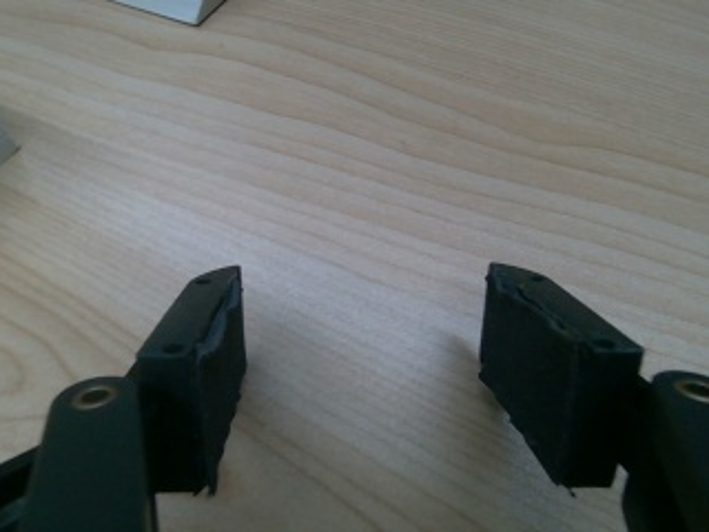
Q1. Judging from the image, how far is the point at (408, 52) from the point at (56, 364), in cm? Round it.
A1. 15 centimetres

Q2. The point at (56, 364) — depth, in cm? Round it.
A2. 10 centimetres

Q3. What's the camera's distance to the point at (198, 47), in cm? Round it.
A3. 17 centimetres

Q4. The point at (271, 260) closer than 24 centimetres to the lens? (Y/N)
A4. Y

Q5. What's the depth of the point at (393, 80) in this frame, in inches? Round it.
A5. 6 inches

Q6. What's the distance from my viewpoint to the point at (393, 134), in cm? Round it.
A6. 15 centimetres

